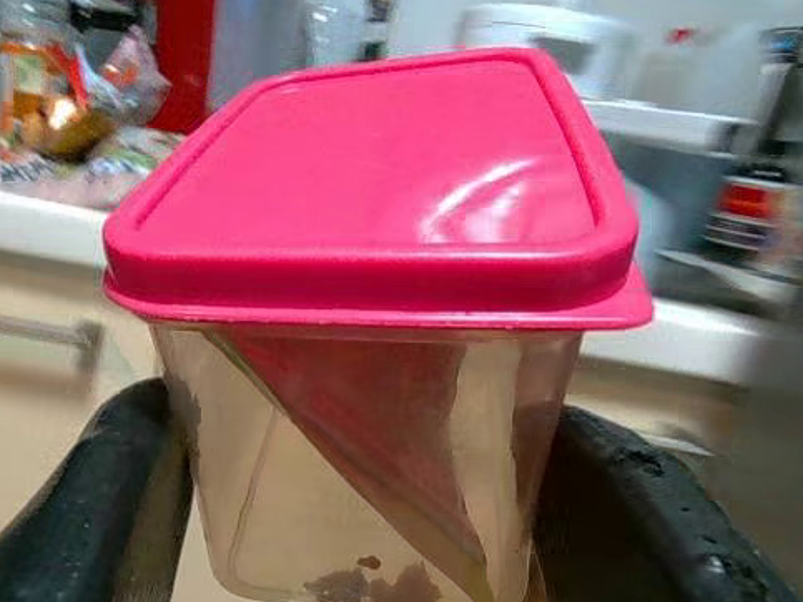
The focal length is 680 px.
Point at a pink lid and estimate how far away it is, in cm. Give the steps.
Position in the image: (441, 192)
Edges: (138, 188), (622, 188)
Span in the image = 622 − 138 = 484 px
Physical span ≈ 6.3 cm
Distance from the camera = focal length × physical span / span in the image = 680 × 6.3 / 484 = 8.9 cm
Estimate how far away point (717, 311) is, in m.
0.464
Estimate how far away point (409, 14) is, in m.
0.855
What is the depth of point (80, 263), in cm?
47.7
